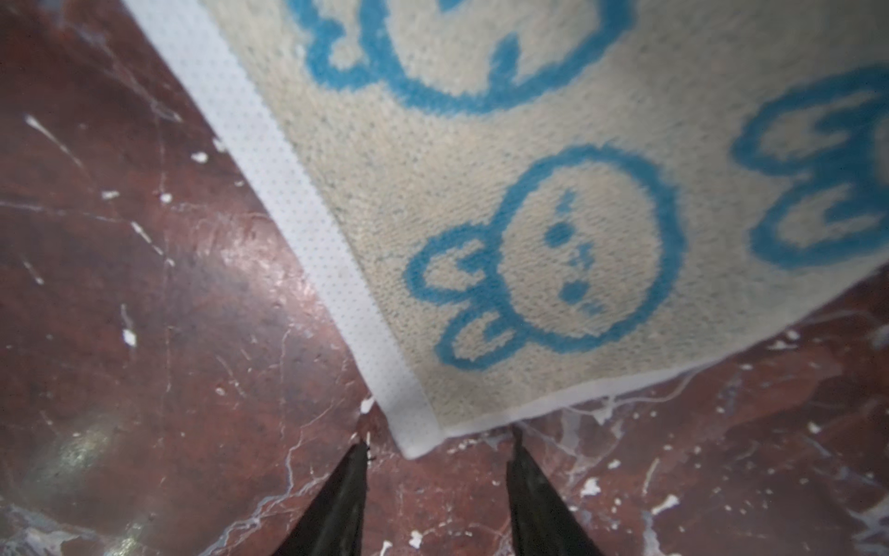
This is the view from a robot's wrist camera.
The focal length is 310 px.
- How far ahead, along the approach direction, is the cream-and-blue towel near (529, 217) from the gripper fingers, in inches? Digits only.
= 0.5
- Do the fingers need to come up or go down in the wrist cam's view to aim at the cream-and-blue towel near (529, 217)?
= up
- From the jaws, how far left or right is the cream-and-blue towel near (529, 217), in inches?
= right 1.0
